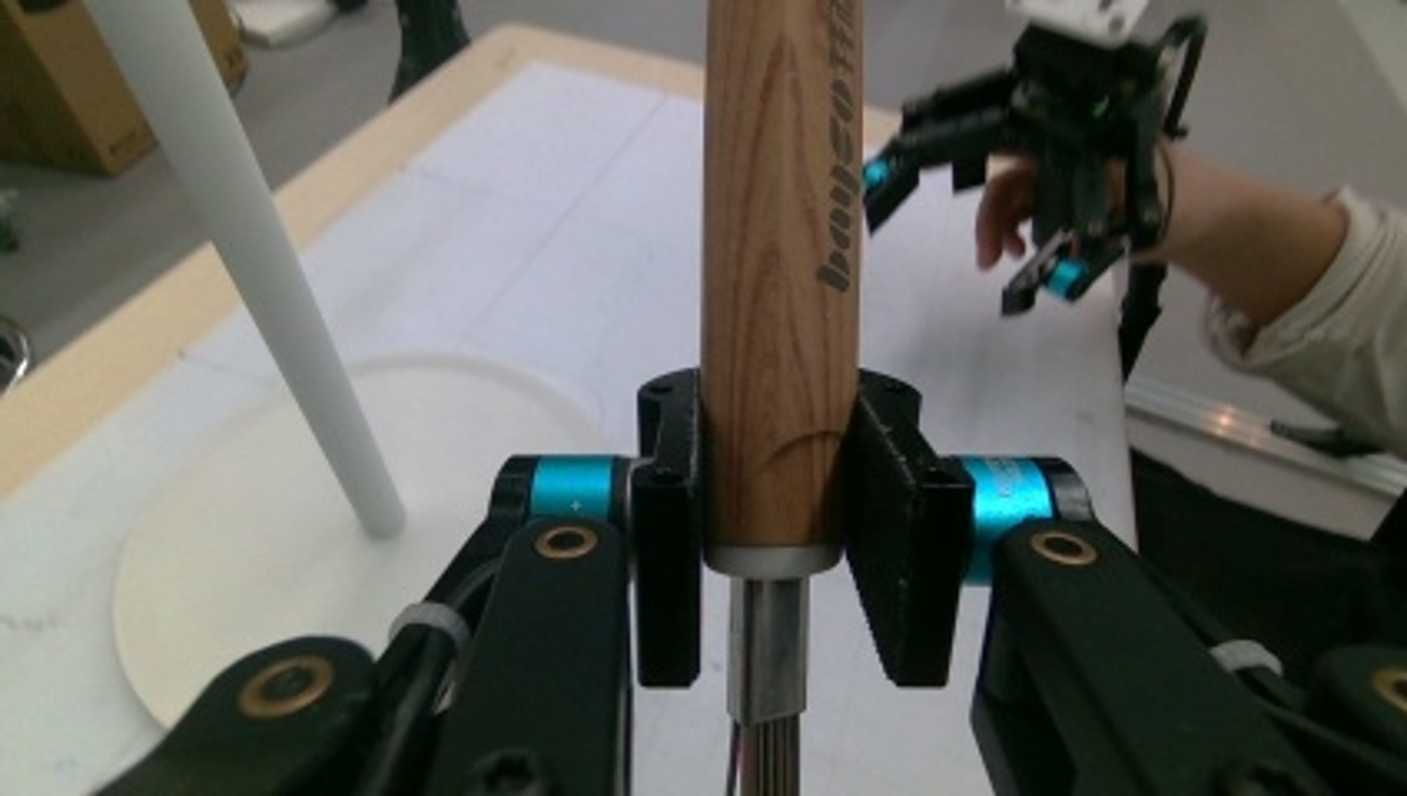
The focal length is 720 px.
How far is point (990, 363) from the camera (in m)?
0.444
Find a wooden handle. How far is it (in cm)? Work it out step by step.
Pixel: (778, 373)
Opposite edges: (706, 272), (859, 274)
Apparent size = sqrt((859 - 706)**2 + (274 - 272)**2) = 153 px
Physical size ~ 2.0 cm
Distance from the camera = focal length * physical size / apparent size = 720 * 2.0 / 153 = 9.4 cm
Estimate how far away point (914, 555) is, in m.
0.076
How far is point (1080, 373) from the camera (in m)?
0.447
